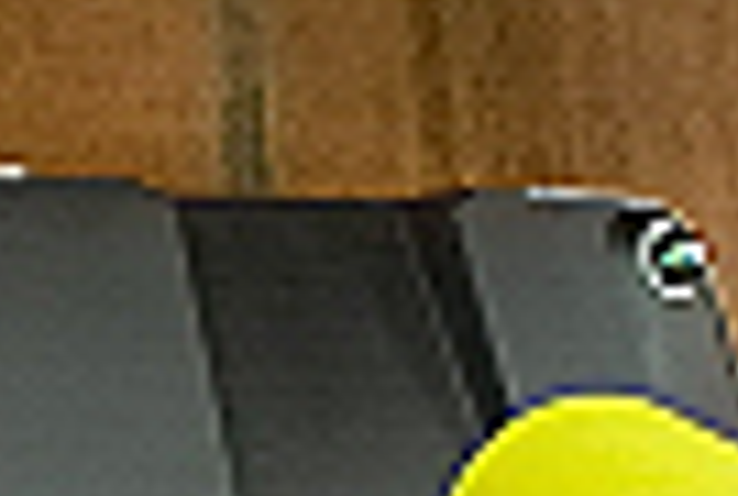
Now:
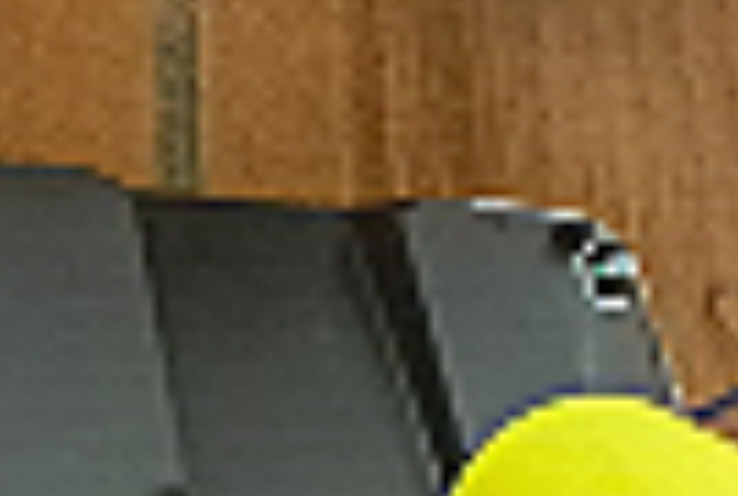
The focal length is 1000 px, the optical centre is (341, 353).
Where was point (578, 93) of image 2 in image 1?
hidden
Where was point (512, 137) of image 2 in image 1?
hidden
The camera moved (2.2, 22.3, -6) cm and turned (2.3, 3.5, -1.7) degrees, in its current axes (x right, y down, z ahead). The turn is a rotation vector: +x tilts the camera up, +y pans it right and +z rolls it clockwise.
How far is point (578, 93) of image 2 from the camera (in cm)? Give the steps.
In image 1: hidden, so can't triangulate
Estimated depth ≈ 125.3 cm
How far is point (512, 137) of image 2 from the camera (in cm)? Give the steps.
In image 1: hidden, so can't triangulate
Estimated depth ≈ 116.5 cm
